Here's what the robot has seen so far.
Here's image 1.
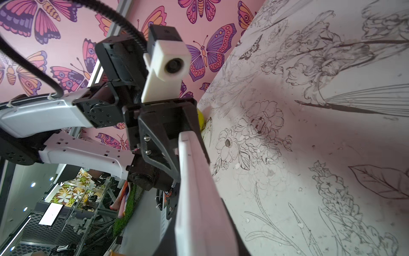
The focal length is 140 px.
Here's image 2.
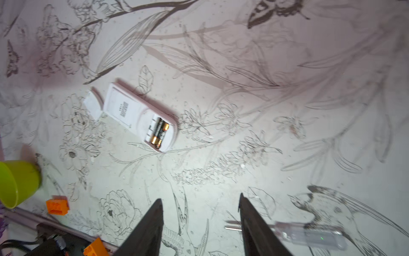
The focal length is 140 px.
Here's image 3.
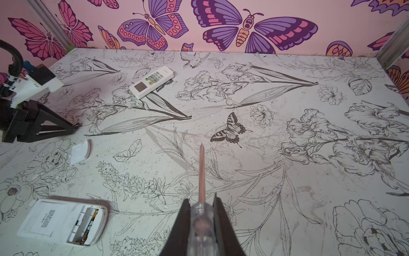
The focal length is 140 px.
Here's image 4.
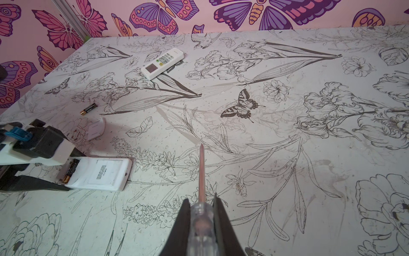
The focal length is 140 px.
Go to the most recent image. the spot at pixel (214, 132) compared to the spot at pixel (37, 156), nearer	The spot at pixel (37, 156).
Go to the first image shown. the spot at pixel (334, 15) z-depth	24.9 centimetres.
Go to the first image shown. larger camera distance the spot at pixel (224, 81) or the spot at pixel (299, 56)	The spot at pixel (224, 81).
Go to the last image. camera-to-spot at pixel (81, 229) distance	23.6 centimetres.
